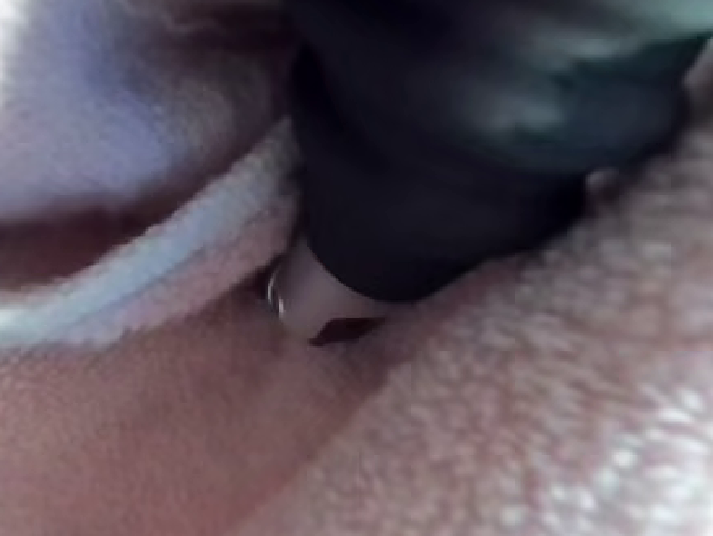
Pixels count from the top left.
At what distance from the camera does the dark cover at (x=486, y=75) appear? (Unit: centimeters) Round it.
around 6 cm

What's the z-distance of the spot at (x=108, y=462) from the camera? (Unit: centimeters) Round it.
around 9 cm

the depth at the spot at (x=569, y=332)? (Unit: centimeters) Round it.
around 8 cm

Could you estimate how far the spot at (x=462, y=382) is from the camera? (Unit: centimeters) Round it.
around 9 cm

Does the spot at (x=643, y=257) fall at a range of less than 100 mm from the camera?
yep

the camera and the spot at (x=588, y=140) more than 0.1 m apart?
nope

